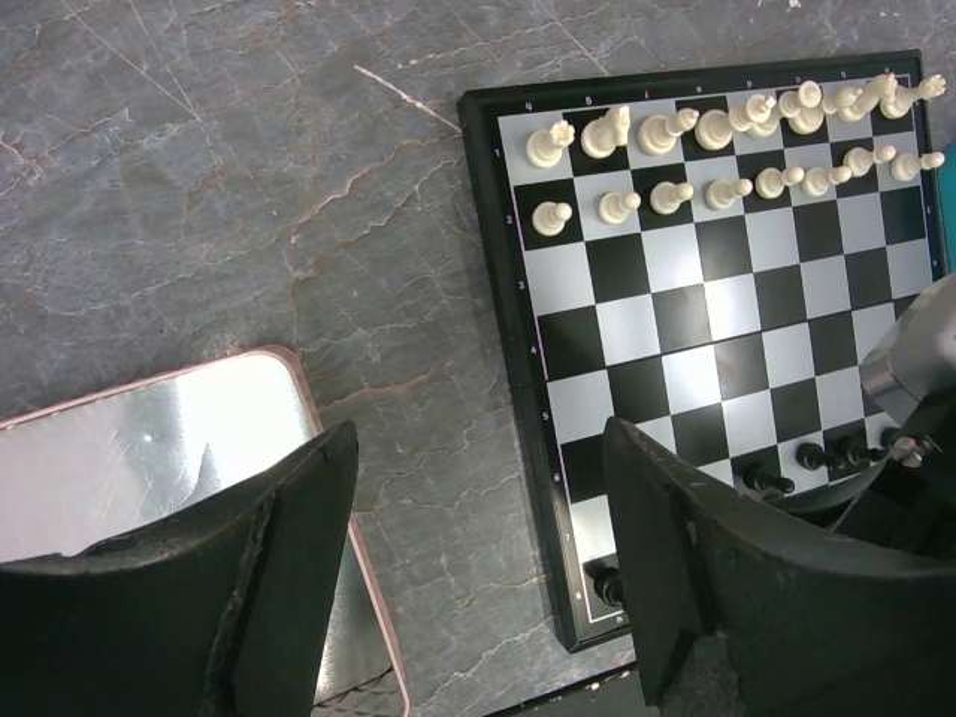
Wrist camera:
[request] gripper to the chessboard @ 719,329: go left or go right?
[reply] Right.
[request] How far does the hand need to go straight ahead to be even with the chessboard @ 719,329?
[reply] 13.1 centimeters.
